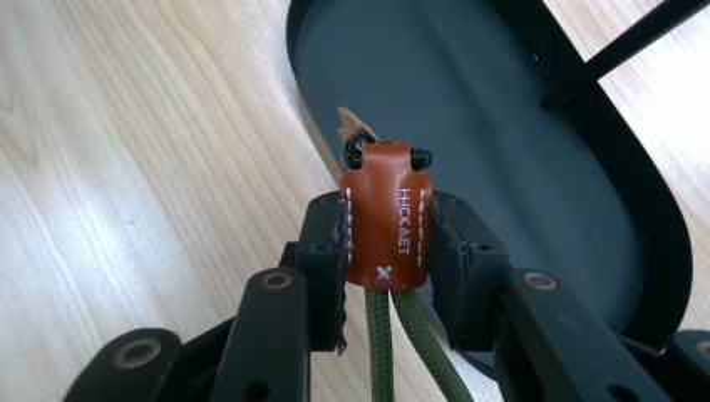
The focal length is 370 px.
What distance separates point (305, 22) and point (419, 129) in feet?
0.348

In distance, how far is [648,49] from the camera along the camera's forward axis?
9.71 inches

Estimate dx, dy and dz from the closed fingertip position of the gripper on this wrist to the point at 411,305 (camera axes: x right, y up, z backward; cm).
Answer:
(0.5, -2.0, 2.1)

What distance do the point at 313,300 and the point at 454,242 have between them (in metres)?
0.032

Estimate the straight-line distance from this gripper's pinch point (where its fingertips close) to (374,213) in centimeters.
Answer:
2.5

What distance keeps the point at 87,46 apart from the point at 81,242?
130 millimetres

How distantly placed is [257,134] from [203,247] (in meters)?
0.078

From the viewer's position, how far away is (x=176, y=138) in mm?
233

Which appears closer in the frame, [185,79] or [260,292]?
[260,292]

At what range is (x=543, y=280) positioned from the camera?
6.9 cm

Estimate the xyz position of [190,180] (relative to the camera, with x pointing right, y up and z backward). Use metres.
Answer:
(-0.104, 0.013, -0.229)

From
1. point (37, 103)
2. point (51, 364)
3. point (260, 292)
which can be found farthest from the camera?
point (37, 103)

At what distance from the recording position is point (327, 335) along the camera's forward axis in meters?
0.075

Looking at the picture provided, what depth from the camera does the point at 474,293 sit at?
73 millimetres

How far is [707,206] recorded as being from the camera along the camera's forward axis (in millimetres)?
232

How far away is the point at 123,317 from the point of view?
0.217m

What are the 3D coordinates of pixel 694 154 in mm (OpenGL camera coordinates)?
(222, 30, -237)

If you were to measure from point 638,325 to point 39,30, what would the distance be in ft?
1.390

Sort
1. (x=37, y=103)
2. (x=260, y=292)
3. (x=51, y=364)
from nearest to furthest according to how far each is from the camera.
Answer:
1. (x=260, y=292)
2. (x=51, y=364)
3. (x=37, y=103)

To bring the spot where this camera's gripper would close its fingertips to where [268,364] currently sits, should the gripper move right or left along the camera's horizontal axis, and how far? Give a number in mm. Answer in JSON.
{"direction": "left", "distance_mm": 21}

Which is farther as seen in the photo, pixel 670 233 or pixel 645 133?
pixel 645 133

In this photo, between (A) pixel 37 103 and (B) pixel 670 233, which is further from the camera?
(A) pixel 37 103

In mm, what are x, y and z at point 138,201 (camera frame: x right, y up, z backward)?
(-135, -1, -226)

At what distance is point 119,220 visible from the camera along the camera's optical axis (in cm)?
22.5

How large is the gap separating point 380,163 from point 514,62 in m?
0.204

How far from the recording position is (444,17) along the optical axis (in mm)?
247

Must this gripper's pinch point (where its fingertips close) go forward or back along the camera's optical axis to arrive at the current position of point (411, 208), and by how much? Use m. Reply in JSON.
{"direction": "back", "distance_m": 0.025}
